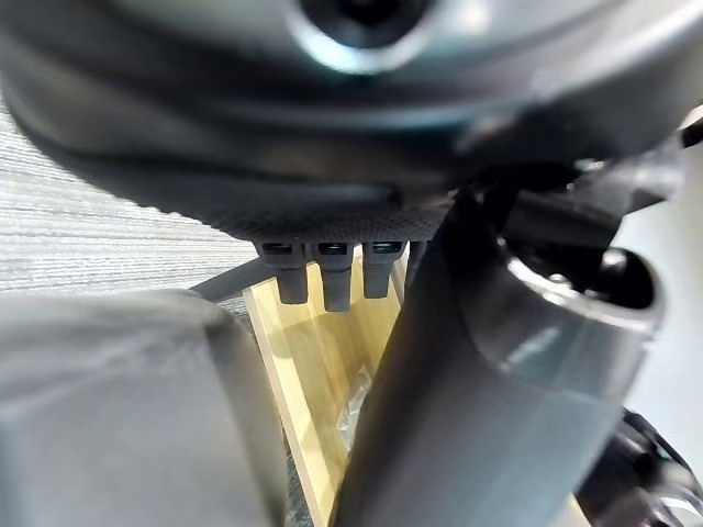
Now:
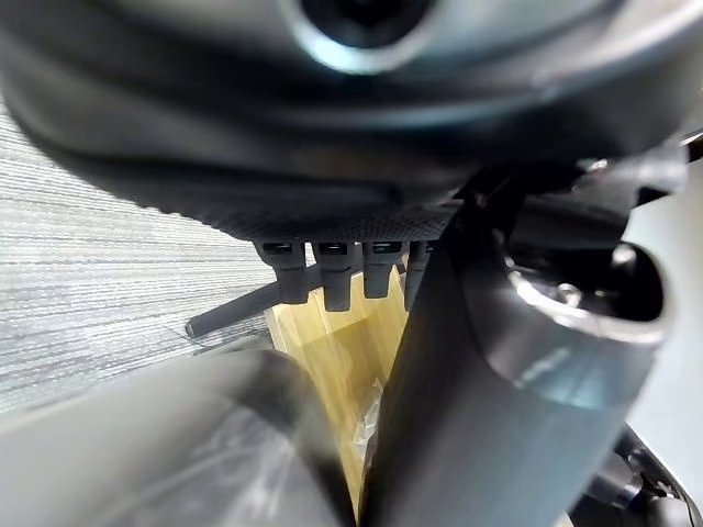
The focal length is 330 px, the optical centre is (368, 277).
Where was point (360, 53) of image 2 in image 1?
moved
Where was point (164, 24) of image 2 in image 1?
on the gripper
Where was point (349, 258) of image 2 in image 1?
on the gripper
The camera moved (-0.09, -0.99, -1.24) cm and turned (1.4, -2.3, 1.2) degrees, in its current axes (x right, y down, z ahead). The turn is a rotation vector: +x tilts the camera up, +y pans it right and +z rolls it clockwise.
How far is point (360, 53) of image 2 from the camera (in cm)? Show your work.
Match in image 1: it moved, so can't triangulate
Estimated depth: about 4.3 cm
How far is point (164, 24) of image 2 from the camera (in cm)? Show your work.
Match in image 1: it moves with the camera, so can't triangulate
Estimated depth: about 3.9 cm
